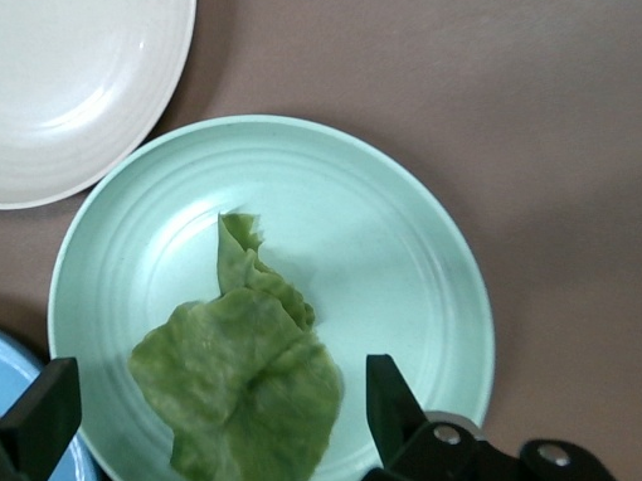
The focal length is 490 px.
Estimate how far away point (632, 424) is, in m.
0.21
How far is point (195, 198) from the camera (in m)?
0.23
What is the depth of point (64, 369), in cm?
13.9
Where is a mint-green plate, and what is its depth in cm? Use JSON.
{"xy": [403, 246], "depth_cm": 21.0}
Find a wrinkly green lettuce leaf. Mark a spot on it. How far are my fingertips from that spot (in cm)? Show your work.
Where the fingertips would meet: at (224, 361), depth ≈ 16.4 cm
Wrinkly green lettuce leaf: at (242, 378), depth ≈ 21.1 cm
Ahead = object depth − fingertip depth = 21.1 − 16.4 = 4.7 cm
Right of the fingertips ≈ 0.5 cm
Down from the fingertips ≈ 2.4 cm
Straight-line distance = √(ahead² + right² + down²) = √(4.7² + 0.5² + 2.4²) = 5.3 cm
